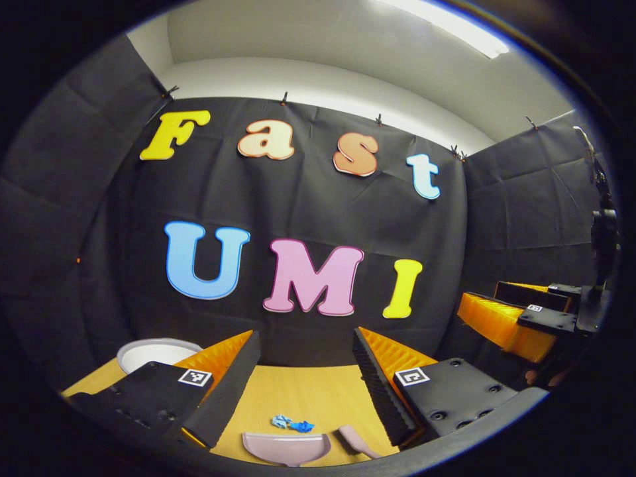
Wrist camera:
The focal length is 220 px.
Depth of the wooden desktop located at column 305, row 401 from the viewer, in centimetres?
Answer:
42.8 cm
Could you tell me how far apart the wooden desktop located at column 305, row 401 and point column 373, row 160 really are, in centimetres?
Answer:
92.5 cm
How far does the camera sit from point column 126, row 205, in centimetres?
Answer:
50.1 cm
